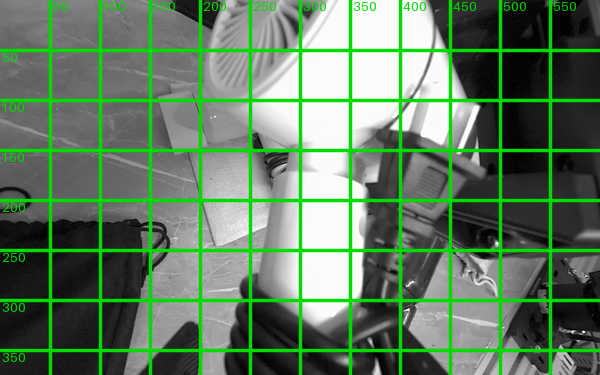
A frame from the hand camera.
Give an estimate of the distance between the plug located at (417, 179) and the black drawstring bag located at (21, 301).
300 mm.
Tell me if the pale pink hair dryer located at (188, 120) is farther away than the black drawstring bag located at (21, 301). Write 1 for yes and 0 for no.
1
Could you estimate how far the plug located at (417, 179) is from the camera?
75 mm.
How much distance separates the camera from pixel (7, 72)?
299 mm.
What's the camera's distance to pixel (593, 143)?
87 mm.
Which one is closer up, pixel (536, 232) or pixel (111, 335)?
Pixel (536, 232).
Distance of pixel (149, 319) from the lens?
269 mm.
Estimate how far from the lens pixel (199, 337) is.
84 mm.
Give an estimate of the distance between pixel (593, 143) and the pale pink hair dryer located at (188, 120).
318 mm.
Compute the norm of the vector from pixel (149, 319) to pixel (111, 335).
36 mm.
